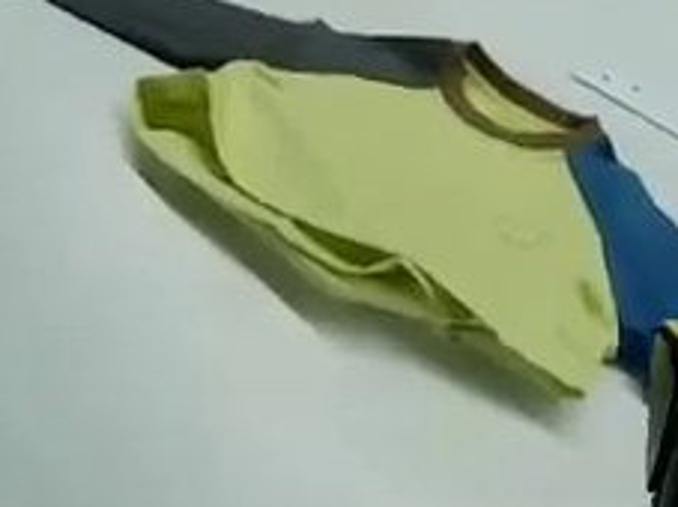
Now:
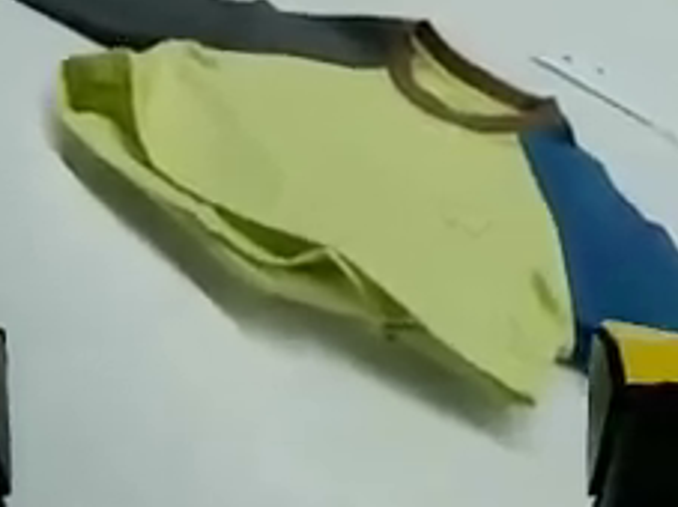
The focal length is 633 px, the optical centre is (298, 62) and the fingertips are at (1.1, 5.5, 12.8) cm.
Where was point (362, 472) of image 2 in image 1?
[432, 460]
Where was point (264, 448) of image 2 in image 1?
[343, 440]
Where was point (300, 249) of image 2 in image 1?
[375, 258]
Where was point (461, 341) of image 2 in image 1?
[520, 341]
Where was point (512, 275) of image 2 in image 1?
[560, 283]
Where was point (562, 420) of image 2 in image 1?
[611, 414]
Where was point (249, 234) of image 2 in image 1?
[326, 244]
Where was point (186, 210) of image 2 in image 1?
[265, 222]
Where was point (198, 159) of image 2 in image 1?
[271, 174]
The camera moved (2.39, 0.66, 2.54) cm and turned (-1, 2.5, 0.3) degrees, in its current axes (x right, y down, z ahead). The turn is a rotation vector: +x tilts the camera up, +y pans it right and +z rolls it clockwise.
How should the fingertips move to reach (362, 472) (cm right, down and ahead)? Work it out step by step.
Match in image 1: (432, 460)
Lens distortion: too large to triangulate
Estimated depth ~ 21.7 cm
Right of the camera ~ 2.6 cm
Down from the camera ~ 16.7 cm
Offset = (right, down, depth) - fingertips = (2.6, 16.7, 21.7) - (1.1, 5.5, 12.8) = (1.5, 11.2, 8.9) cm
Is that point where the fingertips would close? no
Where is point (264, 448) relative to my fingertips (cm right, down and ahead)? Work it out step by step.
Match in image 1: (343, 440)
Lens distortion: too large to triangulate
Estimated depth ~ 22.4 cm
Right of the camera ~ -1.4 cm
Down from the camera ~ 15.9 cm
Offset = (right, down, depth) - fingertips = (-1.4, 15.9, 22.4) - (1.1, 5.5, 12.8) = (-2.5, 10.4, 9.6) cm
Is that point where the fingertips would close? no
